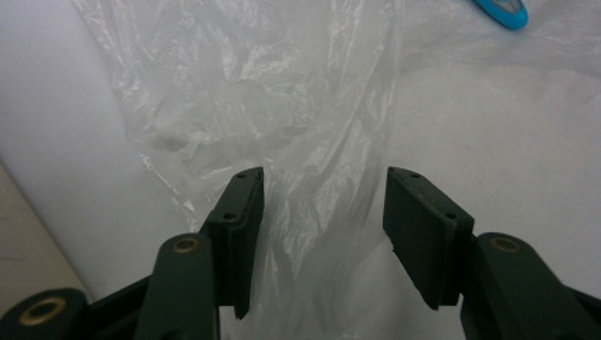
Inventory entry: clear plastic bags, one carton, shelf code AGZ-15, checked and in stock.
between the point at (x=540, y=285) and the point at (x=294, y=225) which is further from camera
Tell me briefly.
The point at (x=294, y=225) is the farther one.
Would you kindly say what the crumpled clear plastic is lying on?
The crumpled clear plastic is lying on a white surface.
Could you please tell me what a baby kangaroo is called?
A joey
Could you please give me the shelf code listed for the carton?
AGZ-15
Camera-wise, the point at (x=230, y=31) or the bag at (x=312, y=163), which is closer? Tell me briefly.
The bag at (x=312, y=163) is in front.
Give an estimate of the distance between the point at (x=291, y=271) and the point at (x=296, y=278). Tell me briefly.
Roughly 0.3 cm in a straight line.
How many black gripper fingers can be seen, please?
Two black gripper fingers can be seen.
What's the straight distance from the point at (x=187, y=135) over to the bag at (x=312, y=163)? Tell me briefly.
4.6 cm
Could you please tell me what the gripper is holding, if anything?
The gripper is open and isn't holding anything.
